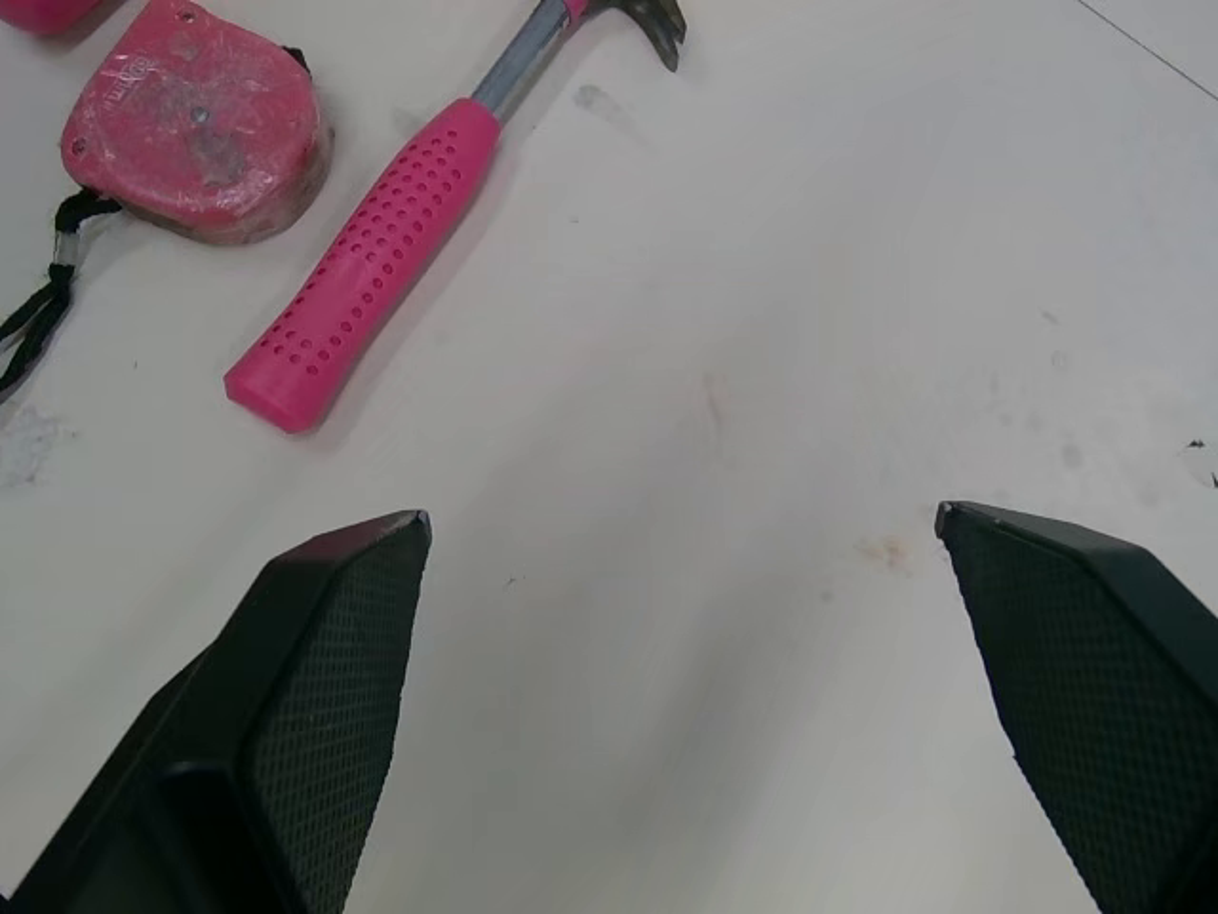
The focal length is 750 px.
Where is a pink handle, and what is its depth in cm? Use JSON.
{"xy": [290, 376], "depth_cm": 18.2}
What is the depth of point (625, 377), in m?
0.213
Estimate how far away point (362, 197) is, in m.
0.213
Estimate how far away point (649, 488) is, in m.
0.206
